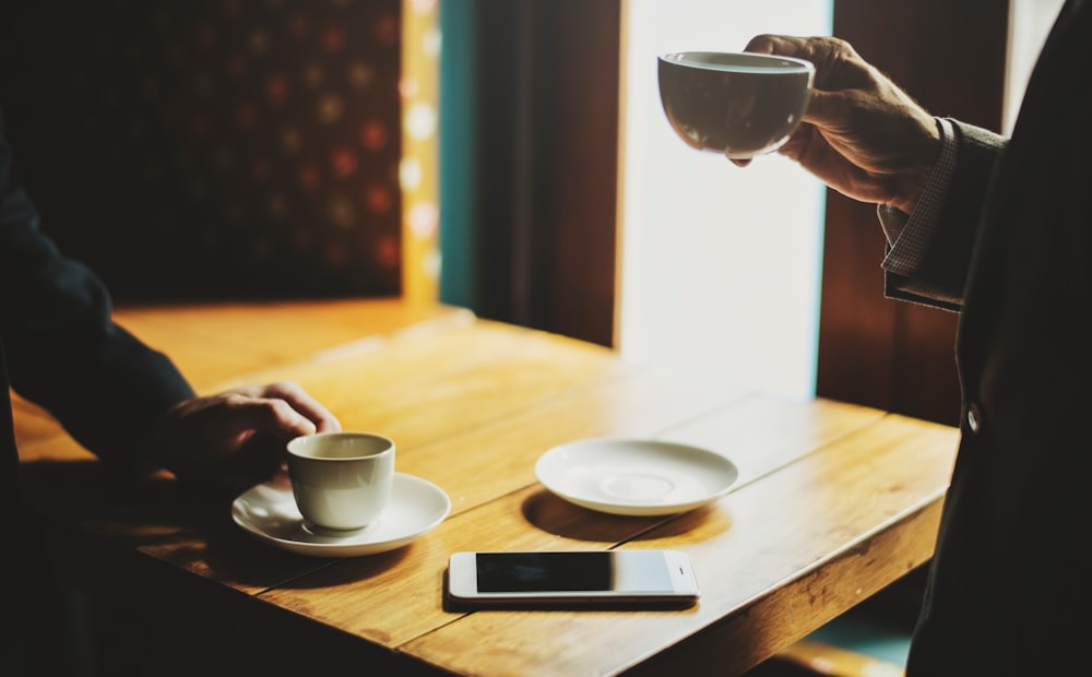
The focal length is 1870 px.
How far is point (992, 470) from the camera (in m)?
1.021
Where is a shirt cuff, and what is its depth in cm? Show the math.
Position in the image: (924, 214)
Opposite edges: (892, 272), (954, 129)
Size in pixels = √((954 - 892)² + (272 - 129)²) = 156 px
True size ≈ 10.1 cm
Distance from the camera = focal length · true size / size in pixels = 1870 · 10.1 / 156 = 121.1 cm
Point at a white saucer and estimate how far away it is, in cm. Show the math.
Position in the image: (367, 541)
Opposite edges: (236, 523), (446, 517)
Size in pixels = √((446 - 236)² + (523 - 517)²) = 210 px
True size ≈ 13.2 cm
Distance from the camera = focal length · true size / size in pixels = 1870 · 13.2 / 210 = 117.5 cm
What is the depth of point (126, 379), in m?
1.317
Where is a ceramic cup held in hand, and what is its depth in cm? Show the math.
Position in the image: (734, 99)
Opposite edges: (660, 96), (807, 103)
Size in pixels = √((807 - 660)² + (103 - 96)²) = 147 px
True size ≈ 8.9 cm
Distance from the camera = focal length · true size / size in pixels = 1870 · 8.9 / 147 = 113.2 cm
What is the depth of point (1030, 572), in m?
1.002
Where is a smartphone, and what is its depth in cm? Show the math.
Position in the image: (572, 579)
Opposite edges: (448, 579), (697, 581)
Size in pixels = √((697 - 448)² + (581 - 579)²) = 249 px
True size ≈ 14.6 cm
Distance from the camera = focal length · true size / size in pixels = 1870 · 14.6 / 249 = 109.6 cm
